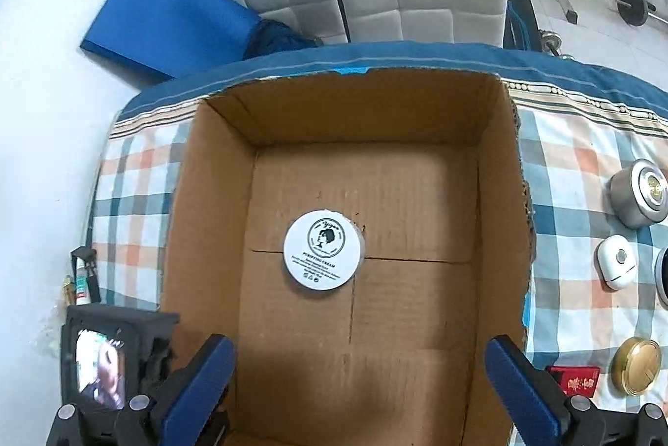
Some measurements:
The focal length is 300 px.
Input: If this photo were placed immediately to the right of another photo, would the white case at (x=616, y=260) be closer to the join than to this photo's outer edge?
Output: no
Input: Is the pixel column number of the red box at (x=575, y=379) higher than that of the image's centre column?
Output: yes
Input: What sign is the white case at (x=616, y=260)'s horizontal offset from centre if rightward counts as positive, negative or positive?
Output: positive
